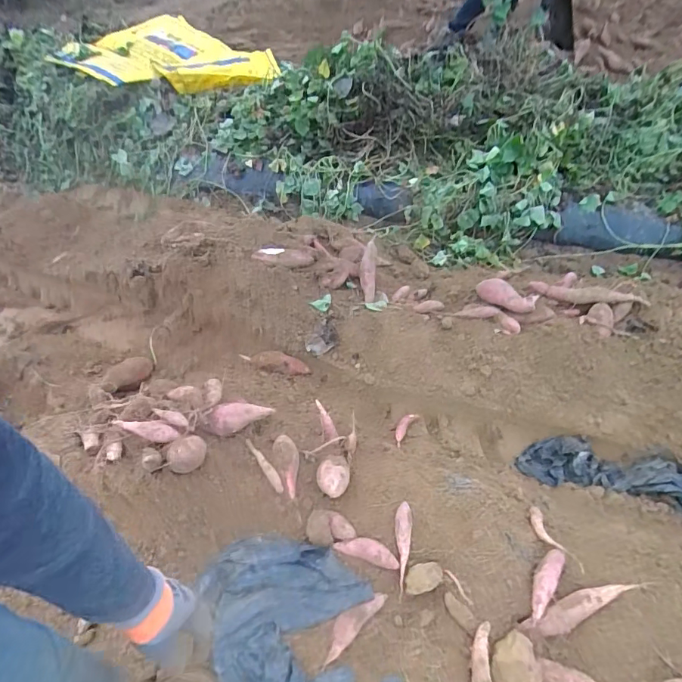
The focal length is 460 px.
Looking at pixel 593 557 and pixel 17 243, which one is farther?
pixel 17 243

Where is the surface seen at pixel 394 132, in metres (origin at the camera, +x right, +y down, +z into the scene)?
(0.262, -1.025, 2.262)

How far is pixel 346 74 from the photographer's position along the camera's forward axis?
217.2 centimetres

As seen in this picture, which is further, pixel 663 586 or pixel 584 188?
pixel 584 188

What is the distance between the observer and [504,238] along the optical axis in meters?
2.115

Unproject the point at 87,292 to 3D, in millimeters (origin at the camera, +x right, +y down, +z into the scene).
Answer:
(-1051, -199, 1905)

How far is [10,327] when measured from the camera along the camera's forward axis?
187.8 centimetres

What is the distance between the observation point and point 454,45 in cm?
205.0

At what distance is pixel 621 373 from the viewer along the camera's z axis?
1424mm

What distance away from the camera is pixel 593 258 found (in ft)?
6.766

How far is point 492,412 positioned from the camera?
4.889ft

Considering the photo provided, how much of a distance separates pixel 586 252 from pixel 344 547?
66.32 inches

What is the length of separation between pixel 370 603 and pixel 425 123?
201.6cm

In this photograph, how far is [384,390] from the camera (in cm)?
159.5

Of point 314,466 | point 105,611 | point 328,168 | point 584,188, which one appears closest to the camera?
point 105,611

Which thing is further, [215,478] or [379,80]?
[379,80]

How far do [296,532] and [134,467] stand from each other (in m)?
0.437

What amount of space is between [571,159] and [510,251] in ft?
1.546

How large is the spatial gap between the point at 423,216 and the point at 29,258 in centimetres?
183.8

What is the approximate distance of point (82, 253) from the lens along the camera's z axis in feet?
6.670

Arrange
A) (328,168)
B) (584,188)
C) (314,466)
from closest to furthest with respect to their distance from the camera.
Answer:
(314,466) → (584,188) → (328,168)

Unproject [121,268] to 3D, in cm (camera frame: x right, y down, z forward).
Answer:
(-87.8, -28.9, 183.9)

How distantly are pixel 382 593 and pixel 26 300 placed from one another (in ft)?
6.425
